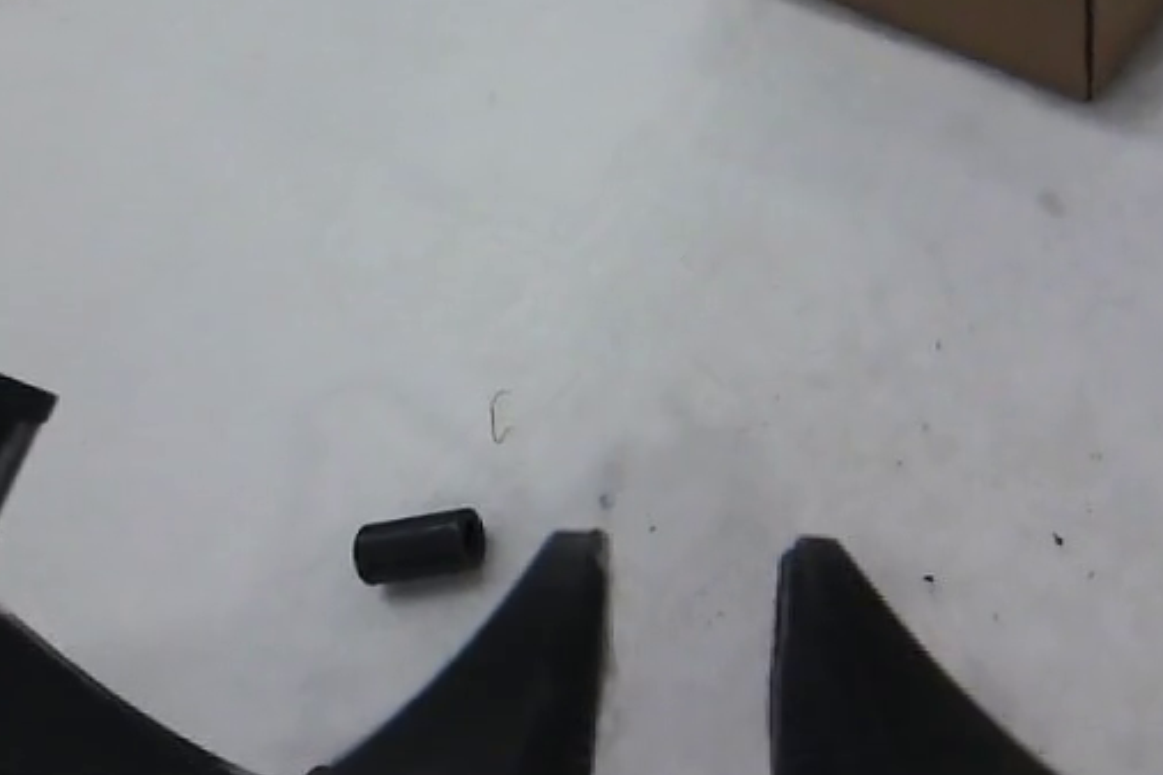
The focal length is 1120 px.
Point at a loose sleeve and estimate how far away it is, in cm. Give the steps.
Position in the image: (419, 546)
Endpoints: (355, 560), (485, 537)
Size in pixels = √((485 − 355)² + (560 − 537)²) = 132 px
Physical size ≈ 3.8 cm
Depth = focal length × physical size ÷ size in pixels = 1120 × 3.8 ÷ 132 = 32.2 cm
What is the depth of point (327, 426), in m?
0.381
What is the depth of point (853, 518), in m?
0.305
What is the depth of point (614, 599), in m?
0.317
